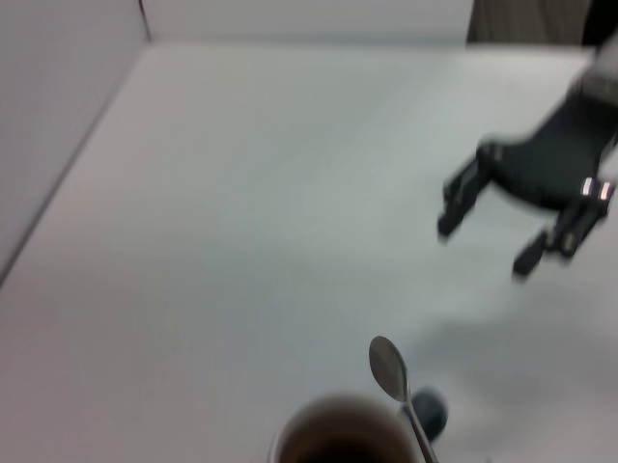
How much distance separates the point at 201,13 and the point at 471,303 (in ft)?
1.551

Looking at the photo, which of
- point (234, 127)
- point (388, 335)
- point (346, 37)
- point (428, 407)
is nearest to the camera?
point (428, 407)

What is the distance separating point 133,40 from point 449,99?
14.30 inches

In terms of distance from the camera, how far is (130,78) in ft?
2.182

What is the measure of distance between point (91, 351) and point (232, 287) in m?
0.115

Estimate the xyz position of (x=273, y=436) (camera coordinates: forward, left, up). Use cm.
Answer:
(39.6, 1.9, -13.6)

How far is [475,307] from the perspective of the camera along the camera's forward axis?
0.448m

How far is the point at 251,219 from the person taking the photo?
0.520 m

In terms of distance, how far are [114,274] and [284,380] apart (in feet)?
0.572

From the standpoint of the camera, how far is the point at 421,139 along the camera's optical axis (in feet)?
1.880

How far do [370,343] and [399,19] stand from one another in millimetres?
410

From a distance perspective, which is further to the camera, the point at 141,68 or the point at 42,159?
the point at 141,68

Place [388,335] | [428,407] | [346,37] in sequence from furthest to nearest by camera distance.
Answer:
1. [346,37]
2. [388,335]
3. [428,407]

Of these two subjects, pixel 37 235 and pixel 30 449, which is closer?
pixel 30 449

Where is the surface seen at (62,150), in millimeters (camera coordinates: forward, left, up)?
(561, 227, 79)

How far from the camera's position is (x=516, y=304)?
1.468ft

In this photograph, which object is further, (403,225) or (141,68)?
(141,68)

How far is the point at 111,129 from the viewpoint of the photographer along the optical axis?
0.609 meters

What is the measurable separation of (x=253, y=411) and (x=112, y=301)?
0.152 metres

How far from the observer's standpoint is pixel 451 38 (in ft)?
2.227

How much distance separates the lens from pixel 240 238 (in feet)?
1.661

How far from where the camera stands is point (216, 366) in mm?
431

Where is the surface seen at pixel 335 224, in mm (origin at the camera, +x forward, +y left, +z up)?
(510, -29, 9)
